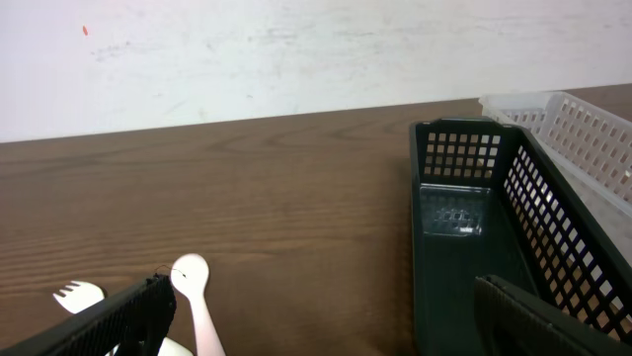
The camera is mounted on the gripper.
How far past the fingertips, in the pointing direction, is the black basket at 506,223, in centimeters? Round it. 23 cm
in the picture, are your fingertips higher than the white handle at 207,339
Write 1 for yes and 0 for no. 1
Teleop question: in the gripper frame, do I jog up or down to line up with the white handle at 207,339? down
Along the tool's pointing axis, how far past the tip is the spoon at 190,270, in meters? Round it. 0.16 m
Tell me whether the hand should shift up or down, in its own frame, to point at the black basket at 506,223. down
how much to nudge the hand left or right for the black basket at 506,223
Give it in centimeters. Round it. 21 cm right
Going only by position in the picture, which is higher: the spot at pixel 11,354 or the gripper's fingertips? the gripper's fingertips
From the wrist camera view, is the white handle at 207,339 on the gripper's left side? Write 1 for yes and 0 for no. 1
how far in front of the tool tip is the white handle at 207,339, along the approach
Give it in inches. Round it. 4 in
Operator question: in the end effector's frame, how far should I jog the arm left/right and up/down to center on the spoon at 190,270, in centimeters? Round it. 12 cm left, 14 cm down
